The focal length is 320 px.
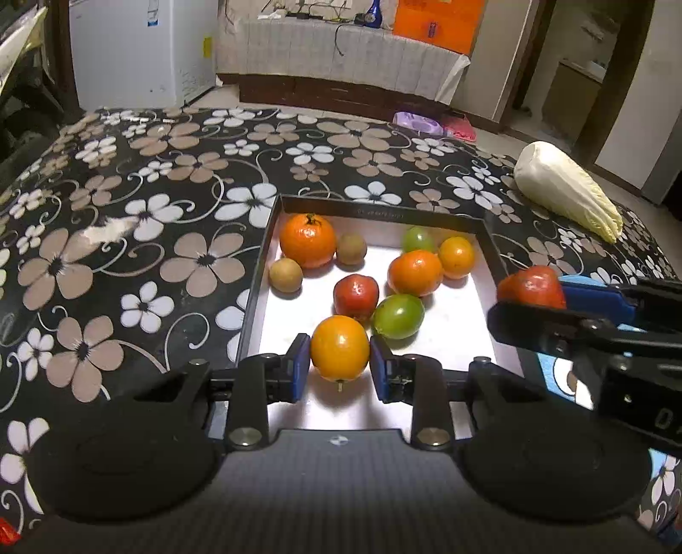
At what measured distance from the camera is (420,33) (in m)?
1.268

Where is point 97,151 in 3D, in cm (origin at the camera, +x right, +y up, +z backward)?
(-34.8, 16.7, -33.6)

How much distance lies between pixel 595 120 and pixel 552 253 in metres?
2.713

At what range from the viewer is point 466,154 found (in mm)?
450

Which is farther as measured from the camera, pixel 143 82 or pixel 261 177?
pixel 143 82

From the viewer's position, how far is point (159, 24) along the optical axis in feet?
3.408

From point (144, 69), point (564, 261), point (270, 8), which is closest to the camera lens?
point (564, 261)

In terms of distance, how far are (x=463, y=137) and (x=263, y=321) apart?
186.4cm

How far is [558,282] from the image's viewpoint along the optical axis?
0.403ft

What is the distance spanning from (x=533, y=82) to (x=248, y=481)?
3.805 meters

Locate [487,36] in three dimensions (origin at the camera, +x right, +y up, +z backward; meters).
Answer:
(0.929, 1.460, -1.446)

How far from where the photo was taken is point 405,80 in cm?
145.2

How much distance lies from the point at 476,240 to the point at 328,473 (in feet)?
0.822

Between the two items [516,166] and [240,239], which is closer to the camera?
[240,239]

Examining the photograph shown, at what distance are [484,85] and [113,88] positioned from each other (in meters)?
2.332

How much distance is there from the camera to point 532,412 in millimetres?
58

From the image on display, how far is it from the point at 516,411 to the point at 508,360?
15.9 centimetres

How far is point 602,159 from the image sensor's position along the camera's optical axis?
6.261 ft

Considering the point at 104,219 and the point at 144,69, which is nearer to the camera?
the point at 104,219

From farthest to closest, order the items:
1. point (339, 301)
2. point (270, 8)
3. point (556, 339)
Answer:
point (270, 8)
point (339, 301)
point (556, 339)

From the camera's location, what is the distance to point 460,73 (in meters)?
1.346

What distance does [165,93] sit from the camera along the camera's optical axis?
53.00 inches

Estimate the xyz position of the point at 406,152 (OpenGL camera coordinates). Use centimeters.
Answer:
(9.1, 16.1, -41.7)
